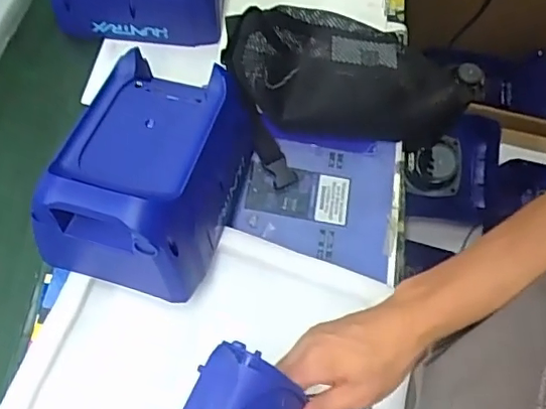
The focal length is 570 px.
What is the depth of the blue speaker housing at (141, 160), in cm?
56.2
